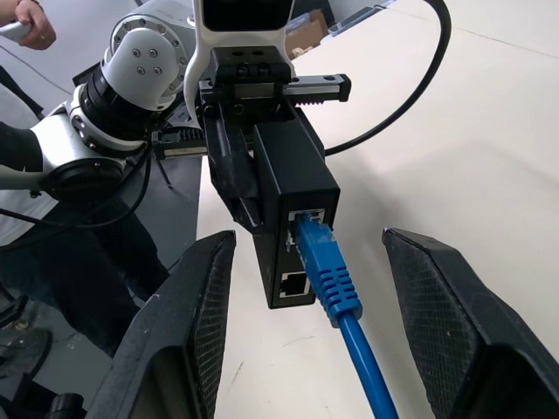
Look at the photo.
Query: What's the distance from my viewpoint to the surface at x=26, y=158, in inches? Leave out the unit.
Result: 10.1
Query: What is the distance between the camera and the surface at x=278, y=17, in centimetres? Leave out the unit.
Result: 16.0
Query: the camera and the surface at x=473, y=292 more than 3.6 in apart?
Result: no
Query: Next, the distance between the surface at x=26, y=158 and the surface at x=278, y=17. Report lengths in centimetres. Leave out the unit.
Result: 21.9
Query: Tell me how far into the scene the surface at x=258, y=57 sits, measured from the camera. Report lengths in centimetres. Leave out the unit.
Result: 16.5
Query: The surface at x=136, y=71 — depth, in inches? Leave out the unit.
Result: 8.9
